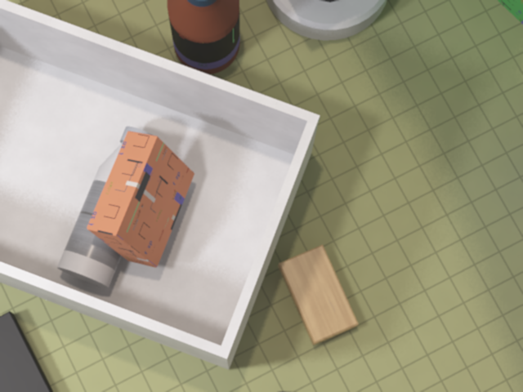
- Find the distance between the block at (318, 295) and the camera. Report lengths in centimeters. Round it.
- 101 centimetres
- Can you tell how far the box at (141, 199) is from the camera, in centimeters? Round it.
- 96 centimetres
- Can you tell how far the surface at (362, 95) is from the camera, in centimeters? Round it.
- 107 centimetres
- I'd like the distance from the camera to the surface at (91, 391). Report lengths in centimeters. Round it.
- 101 centimetres
